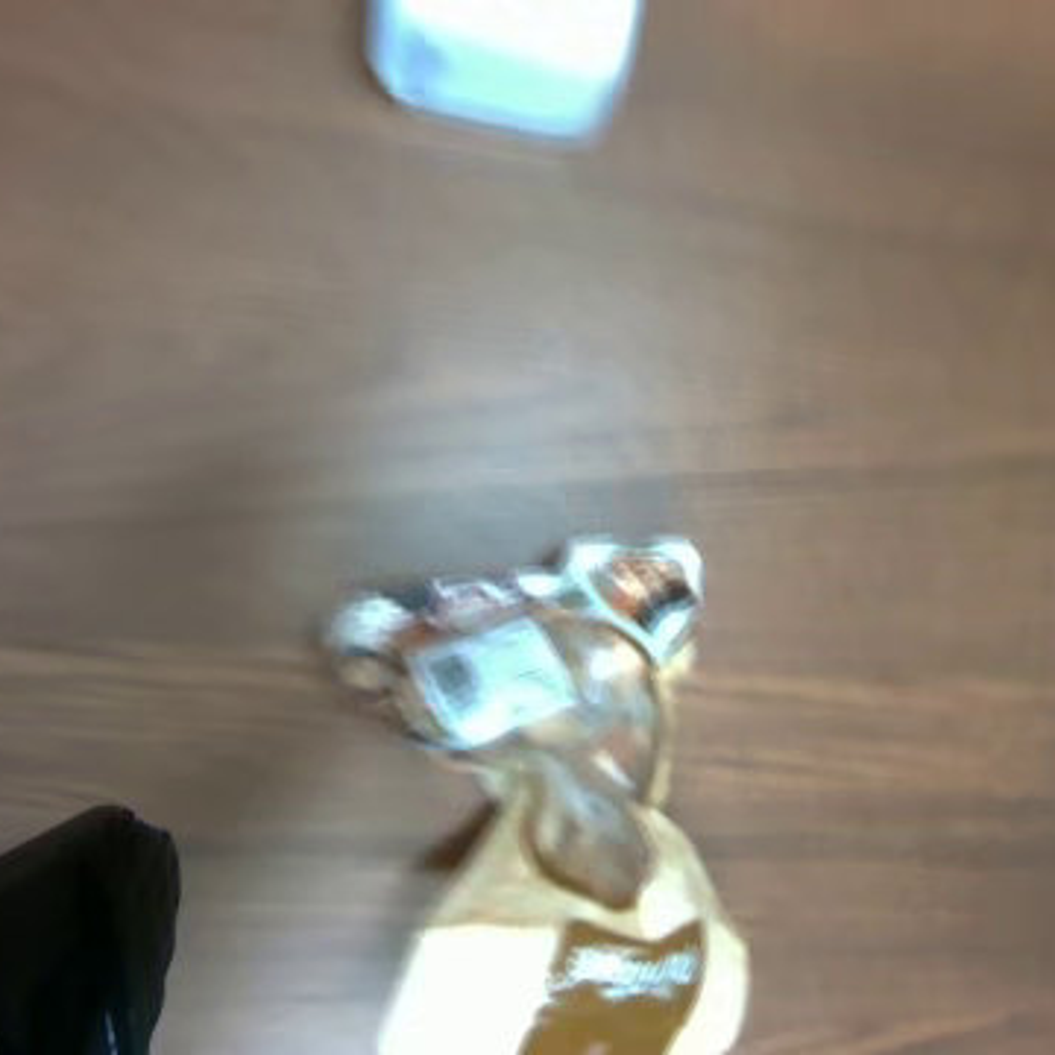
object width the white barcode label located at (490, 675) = 5cm
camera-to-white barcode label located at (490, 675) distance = 37cm
